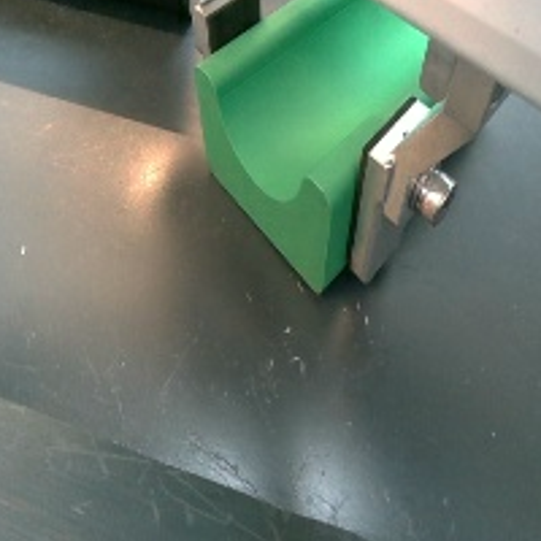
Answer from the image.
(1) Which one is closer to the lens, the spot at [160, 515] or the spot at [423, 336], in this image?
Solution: spot at [160, 515]
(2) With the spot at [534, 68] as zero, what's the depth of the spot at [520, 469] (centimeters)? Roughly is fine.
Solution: 6
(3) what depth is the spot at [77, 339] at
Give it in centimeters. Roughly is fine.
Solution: 13
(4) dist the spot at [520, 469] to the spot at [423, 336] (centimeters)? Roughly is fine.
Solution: 4
